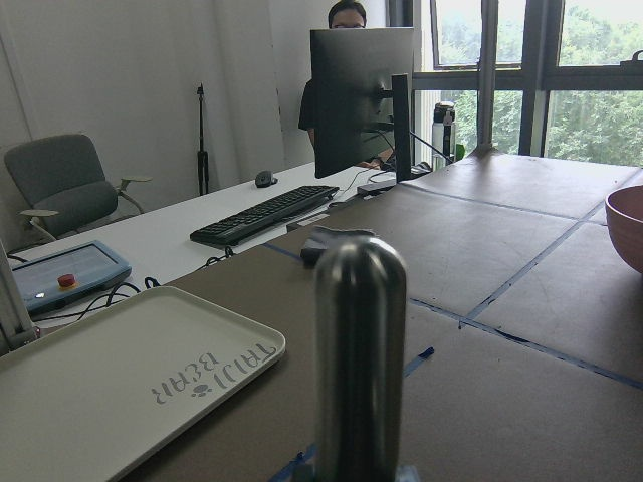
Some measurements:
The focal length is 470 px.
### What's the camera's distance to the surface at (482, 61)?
48.9 inches

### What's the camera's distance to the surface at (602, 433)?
15.3 inches

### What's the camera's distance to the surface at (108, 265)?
38.9 inches

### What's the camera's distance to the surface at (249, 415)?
17.4 inches

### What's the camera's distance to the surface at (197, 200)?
57.9 inches

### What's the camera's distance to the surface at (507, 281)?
25.2 inches

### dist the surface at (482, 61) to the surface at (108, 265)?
41.6 inches

